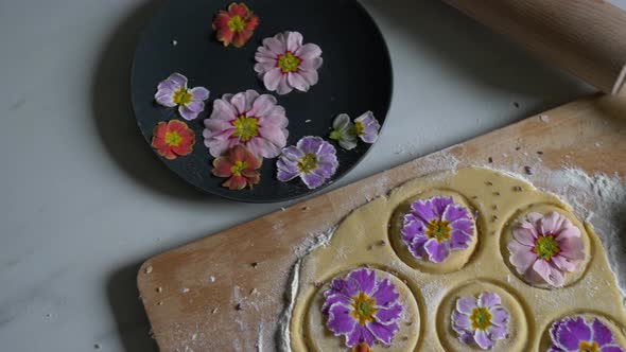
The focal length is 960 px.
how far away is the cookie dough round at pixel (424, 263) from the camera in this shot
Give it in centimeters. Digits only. 54.0
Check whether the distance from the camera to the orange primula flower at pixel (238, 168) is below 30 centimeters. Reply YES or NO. NO
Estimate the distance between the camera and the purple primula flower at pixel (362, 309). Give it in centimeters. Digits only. 53.2
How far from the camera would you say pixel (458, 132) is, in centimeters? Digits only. 58.2
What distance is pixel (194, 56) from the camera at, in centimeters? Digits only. 58.2
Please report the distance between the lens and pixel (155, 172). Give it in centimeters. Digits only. 57.6
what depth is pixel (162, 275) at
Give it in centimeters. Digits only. 54.4
